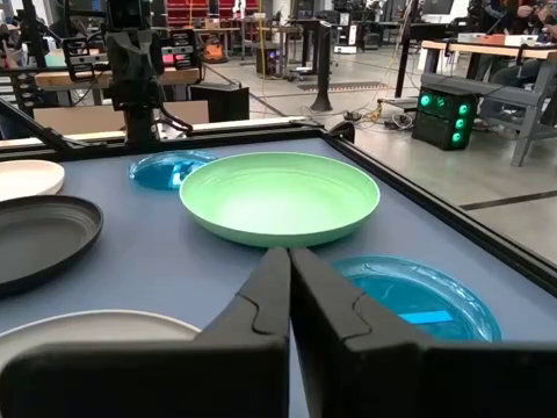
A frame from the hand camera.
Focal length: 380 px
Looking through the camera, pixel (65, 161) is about 70.2 centimeters away.
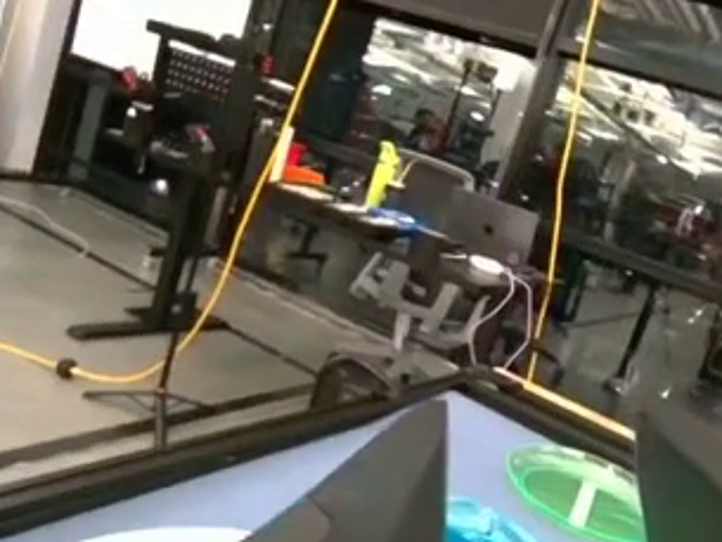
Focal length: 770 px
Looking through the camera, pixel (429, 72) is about 376.6 centimeters away.
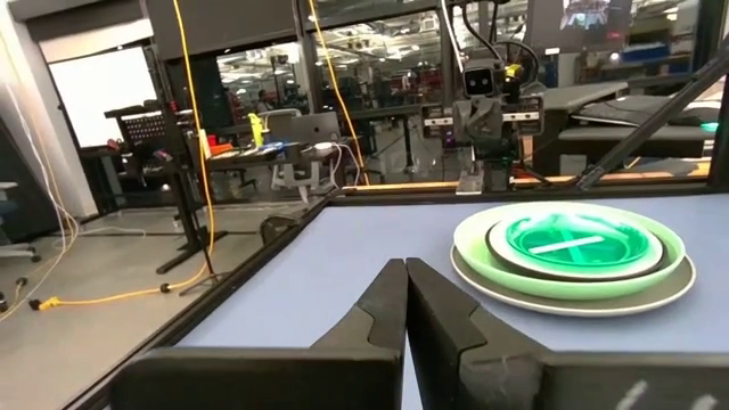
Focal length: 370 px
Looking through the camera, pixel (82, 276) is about 284.2 centimeters away.
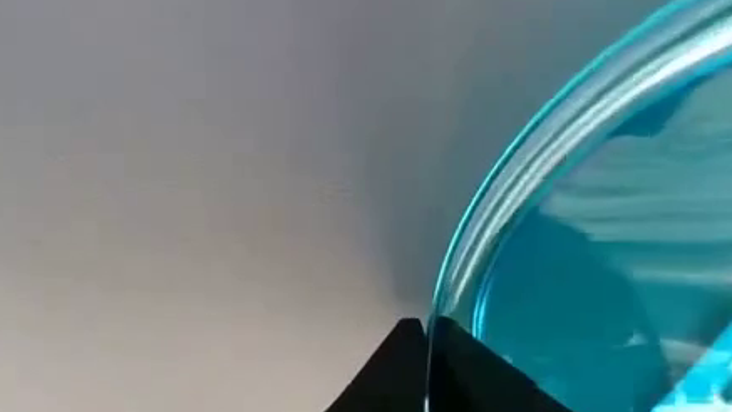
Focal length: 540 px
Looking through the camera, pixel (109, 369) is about 11.5 centimeters away.
